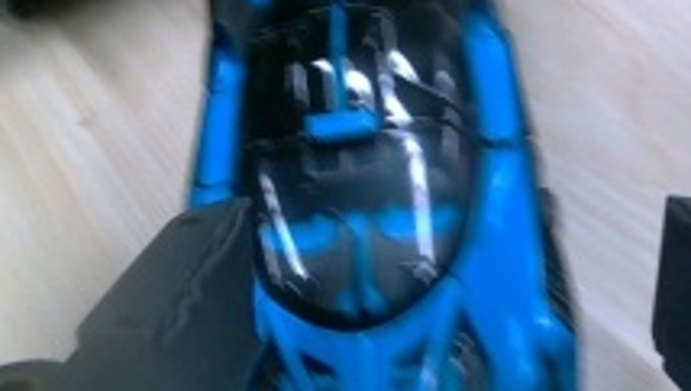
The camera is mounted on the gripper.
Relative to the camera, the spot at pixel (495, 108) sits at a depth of 12.3cm.
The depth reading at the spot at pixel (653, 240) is 13.2cm.
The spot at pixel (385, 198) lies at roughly 11.6cm from the camera.
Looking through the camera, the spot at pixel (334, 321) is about 11.0cm away.
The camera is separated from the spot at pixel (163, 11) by 20.1cm.
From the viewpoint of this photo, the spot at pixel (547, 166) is 14.6cm away.
